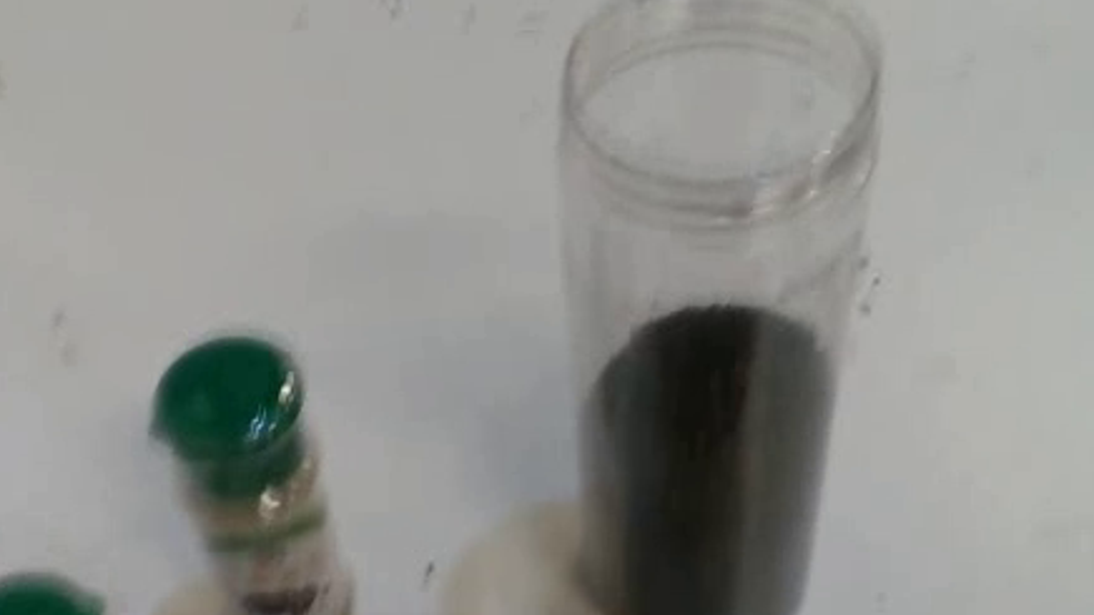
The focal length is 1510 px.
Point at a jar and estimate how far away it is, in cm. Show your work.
Pixel: (716, 141)
Edges: (570, 303), (845, 313)
Apparent size = √((845 - 570)² + (313 - 303)²) = 275 px
Real size ≈ 5.9 cm
Distance from the camera = focal length × real size / apparent size = 1510 × 5.9 / 275 = 32.4 cm
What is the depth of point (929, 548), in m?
0.438
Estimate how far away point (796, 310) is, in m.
0.309
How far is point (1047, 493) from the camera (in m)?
0.445
